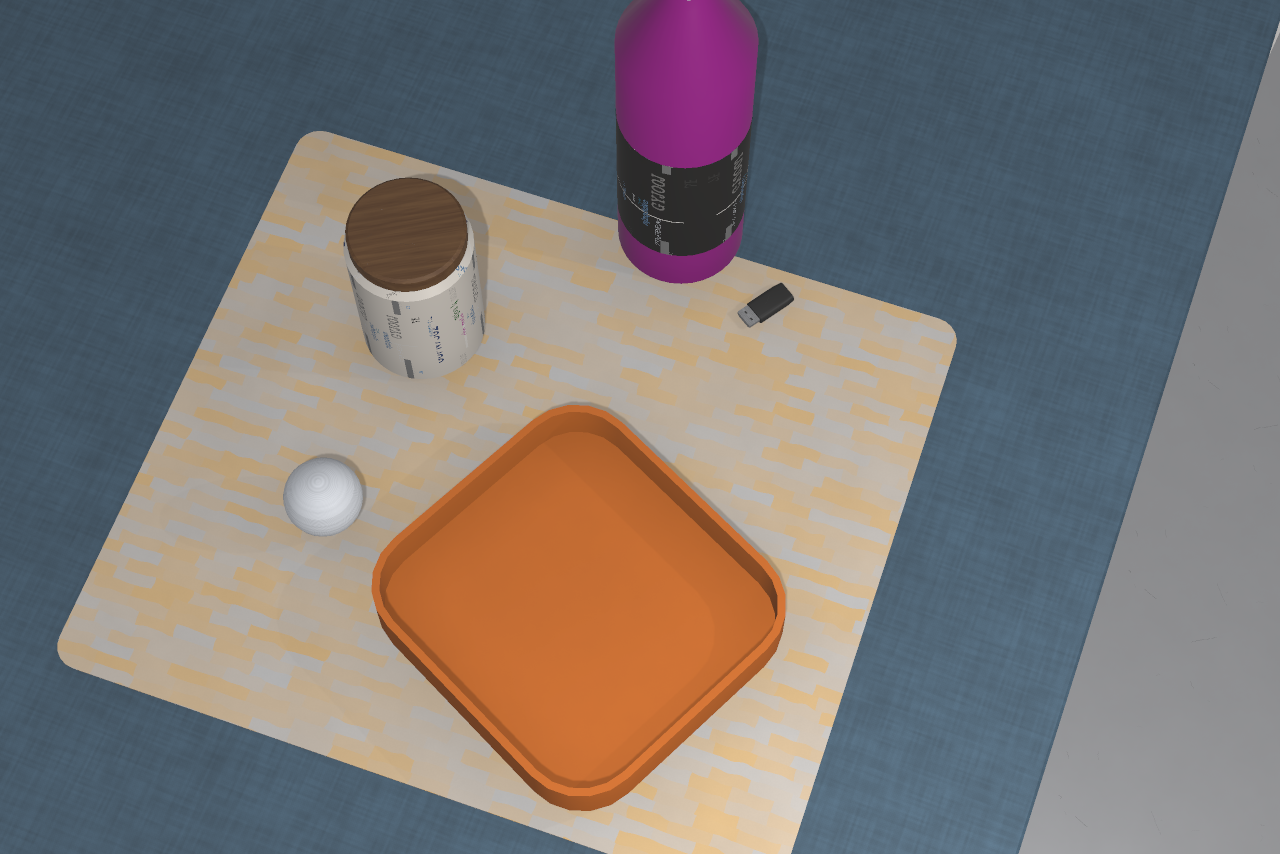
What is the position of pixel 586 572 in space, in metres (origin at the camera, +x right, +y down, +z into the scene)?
(-0.035, 0.095, 1.466)

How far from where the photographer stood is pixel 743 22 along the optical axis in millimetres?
1347

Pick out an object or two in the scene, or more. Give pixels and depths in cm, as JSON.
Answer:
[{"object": "plug", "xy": [766, 305], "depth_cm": 154.2}, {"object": "jar", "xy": [415, 277], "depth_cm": 140.3}]

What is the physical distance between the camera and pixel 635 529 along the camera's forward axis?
1.478 metres

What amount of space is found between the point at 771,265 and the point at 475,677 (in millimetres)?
362

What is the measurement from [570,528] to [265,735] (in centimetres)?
23.8

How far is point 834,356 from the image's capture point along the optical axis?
153.5 centimetres

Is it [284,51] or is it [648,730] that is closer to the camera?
[648,730]

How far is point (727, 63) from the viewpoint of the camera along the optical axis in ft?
4.396

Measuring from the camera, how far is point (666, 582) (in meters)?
1.463

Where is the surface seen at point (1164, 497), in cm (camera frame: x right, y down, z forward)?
(57.5, 7.7, 245.0)

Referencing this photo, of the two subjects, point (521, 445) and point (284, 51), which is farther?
point (284, 51)

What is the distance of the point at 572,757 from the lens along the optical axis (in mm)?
1414

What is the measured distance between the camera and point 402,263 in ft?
4.615

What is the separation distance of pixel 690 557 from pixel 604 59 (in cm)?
39.6

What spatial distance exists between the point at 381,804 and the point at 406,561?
6.39 inches

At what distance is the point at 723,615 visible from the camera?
145.4 cm
